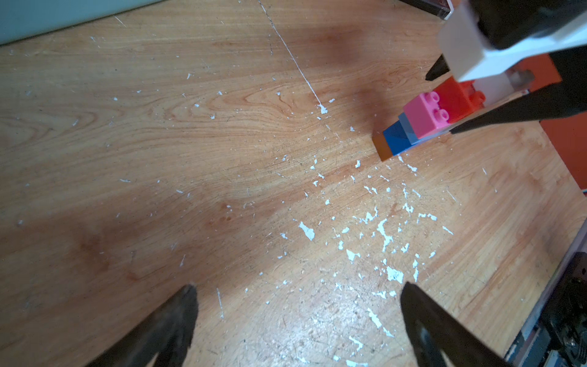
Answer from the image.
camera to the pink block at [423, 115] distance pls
7.2 inches.
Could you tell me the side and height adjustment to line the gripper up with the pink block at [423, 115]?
4.4 inches to the right, then 2.0 inches up.
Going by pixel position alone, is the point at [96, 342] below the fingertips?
Yes.
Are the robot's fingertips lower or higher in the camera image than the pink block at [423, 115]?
Lower.
